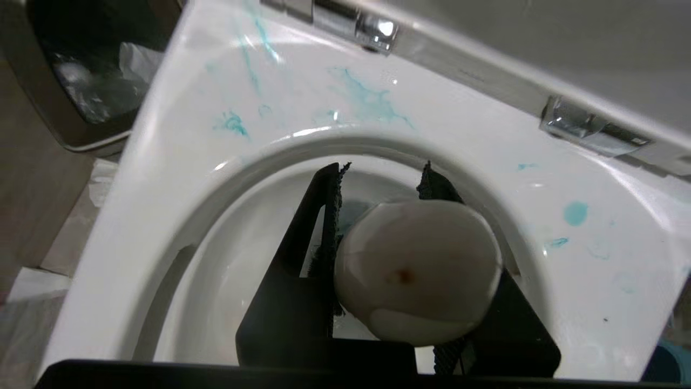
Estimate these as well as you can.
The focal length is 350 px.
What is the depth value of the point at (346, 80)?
In camera coordinates, the point at (346, 80) has a depth of 23.9 centimetres.
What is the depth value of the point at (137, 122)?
In camera coordinates, the point at (137, 122) has a depth of 23.4 centimetres.
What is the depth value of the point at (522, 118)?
In camera coordinates, the point at (522, 118) has a depth of 24.4 centimetres.
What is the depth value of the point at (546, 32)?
In camera coordinates, the point at (546, 32) has a depth of 17.4 centimetres.
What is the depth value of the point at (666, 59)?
In camera coordinates, the point at (666, 59) has a depth of 16.3 centimetres.
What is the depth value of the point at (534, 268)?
In camera coordinates, the point at (534, 268) has a depth of 24.7 centimetres.
